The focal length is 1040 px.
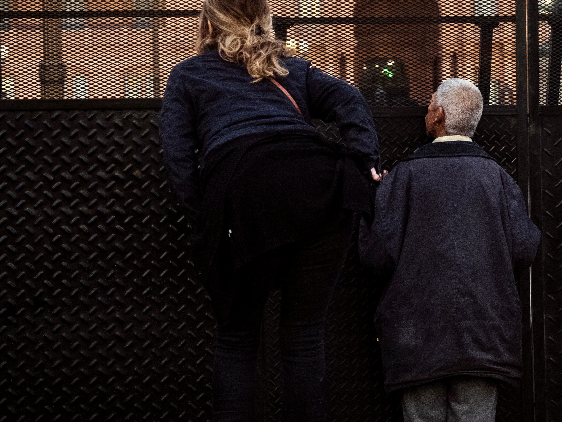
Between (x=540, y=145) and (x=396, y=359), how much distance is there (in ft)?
4.41

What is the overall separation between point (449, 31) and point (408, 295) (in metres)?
1.34

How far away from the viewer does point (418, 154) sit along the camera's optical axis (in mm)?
4401

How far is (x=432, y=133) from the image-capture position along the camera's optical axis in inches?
180

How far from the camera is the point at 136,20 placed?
4.83 meters

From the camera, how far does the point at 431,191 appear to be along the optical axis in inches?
169

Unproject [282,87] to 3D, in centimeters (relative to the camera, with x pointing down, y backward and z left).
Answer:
(-47, -392, -1)

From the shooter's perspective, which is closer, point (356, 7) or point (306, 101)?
point (306, 101)

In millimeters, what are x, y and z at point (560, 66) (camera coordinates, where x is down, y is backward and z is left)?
(-701, -4946, -1359)

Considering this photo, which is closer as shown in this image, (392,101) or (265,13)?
(265,13)

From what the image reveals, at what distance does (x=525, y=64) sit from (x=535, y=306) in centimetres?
117

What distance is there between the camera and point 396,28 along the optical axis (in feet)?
16.0

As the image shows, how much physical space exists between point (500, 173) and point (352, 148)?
2.70 feet

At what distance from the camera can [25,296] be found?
4.93m

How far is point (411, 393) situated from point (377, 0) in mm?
1816

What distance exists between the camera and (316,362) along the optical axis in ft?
13.0

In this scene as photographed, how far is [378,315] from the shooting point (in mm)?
4484

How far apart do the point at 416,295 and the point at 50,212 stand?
1.77 meters

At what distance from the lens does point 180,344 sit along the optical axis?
4.91 m

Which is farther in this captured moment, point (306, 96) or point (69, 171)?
point (69, 171)

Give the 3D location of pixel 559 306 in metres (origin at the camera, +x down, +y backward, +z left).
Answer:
(0.46, -4.96, -1.34)
